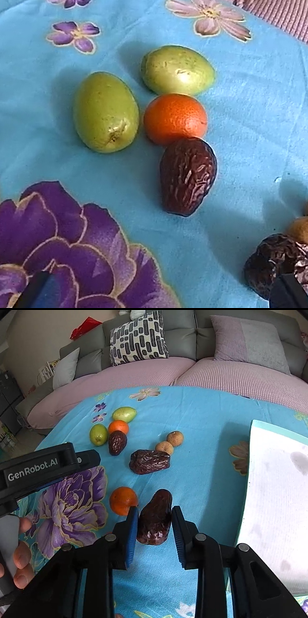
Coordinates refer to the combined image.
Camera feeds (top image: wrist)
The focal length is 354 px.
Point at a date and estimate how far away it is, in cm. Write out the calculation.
Pixel: (188, 175)
Endpoints: (188, 137), (188, 216)
Apparent size = 216 - 137 = 79 px
Physical size ≈ 4.3 cm
Depth = focal length · physical size / apparent size = 354 · 4.3 / 79 = 19.3 cm
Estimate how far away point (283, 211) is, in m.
0.224
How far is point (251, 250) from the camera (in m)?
0.200
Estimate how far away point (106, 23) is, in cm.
27.1
